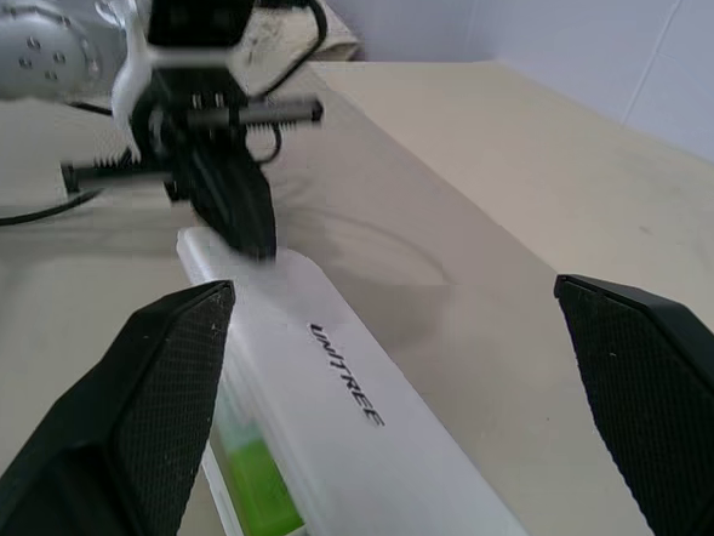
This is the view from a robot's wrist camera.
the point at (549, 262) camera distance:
358 mm.
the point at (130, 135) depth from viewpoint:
223 mm.
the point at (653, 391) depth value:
71 mm.
